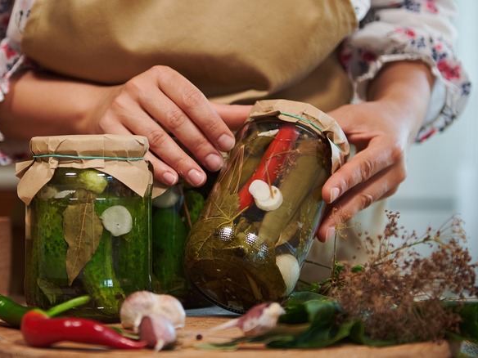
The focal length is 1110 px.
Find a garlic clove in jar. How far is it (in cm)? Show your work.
Pixel: (288, 270)
Endpoints: (285, 253), (292, 290)
Size in the image = √((292 − 285)² + (290 − 253)²) = 38 px
Physical size ≈ 3.1 cm
Depth = focal length × physical size / size in the image = 1110 × 3.1 / 38 = 90.6 cm
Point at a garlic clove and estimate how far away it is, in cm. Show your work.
Pixel: (255, 319)
Endpoints: (209, 332), (284, 311)
Size in the image = √((284 − 209)² + (332 − 311)²) = 78 px
Physical size ≈ 5.9 cm
Depth = focal length × physical size / size in the image = 1110 × 5.9 / 78 = 84.0 cm
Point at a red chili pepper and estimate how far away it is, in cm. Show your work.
Pixel: (71, 332)
Endpoints: (20, 325), (145, 342)
Size in the image = √((145 − 20)² + (342 − 325)²) = 126 px
Physical size ≈ 9.3 cm
Depth = focal length × physical size / size in the image = 1110 × 9.3 / 126 = 81.9 cm
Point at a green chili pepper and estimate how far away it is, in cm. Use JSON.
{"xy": [17, 309], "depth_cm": 91.5}
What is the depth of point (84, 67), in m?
1.064
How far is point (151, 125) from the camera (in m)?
0.990
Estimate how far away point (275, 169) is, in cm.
93.4
